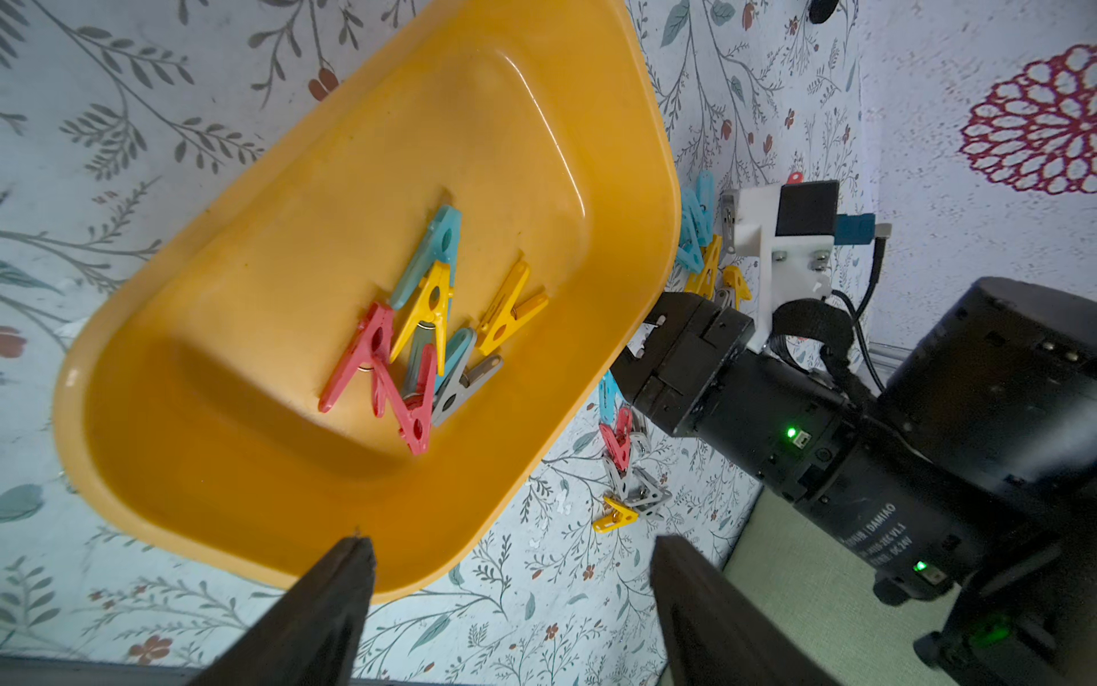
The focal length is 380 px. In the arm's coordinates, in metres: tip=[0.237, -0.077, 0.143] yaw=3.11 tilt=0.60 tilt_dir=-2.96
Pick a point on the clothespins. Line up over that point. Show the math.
Clothespins: pixel (415, 343)
Going straight down, the gripper lands at: (384, 375)
Gap right in the image ≈ 0.018 m
Gap up in the image ≈ 0.011 m
Image right, in the arm's axes = (cos(yaw), sin(yaw)) = (cos(3.11), sin(3.11)) = (-1.000, 0.032)
Image up, in the arm's axes = (-sin(yaw), cos(yaw)) = (-0.032, -1.000)
Move = gap right × image right + gap up × image up = 0.018 × (-1.000, 0.032) + 0.011 × (-0.032, -1.000) = (-0.018, -0.010) m
Target = tip + move = (0.237, -0.077) + (-0.018, -0.010) = (0.219, -0.087) m
Length of the move = √((-0.018)² + (-0.010)²) = 0.021 m
Lined up already (within 0.02 m)? 0.021 ≥ 0.02, so no
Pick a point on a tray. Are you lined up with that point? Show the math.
Tray: pixel (237, 387)
Going straight down, the gripper lands at: (384, 375)
Gap right in the image ≈ -0.058 m
Gap up in the image ≈ 0.007 m (measured parallel to the ground, though from here the point appears below the landing spot)
Image right, in the arm's axes = (cos(yaw), sin(yaw)) = (cos(3.11), sin(3.11)) = (-1.000, 0.032)
Image up, in the arm's axes = (-sin(yaw), cos(yaw)) = (-0.032, -1.000)
Move = gap right × image right + gap up × image up = -0.058 × (-1.000, 0.032) + 0.007 × (-0.032, -1.000) = (0.058, -0.009) m
Target = tip + move = (0.237, -0.077) + (0.058, -0.009) = (0.295, -0.086) m
Length of the move = √(0.058² + (-0.009)²) = 0.059 m
Lined up (within 0.02 m)? 0.059 ≥ 0.02, so no
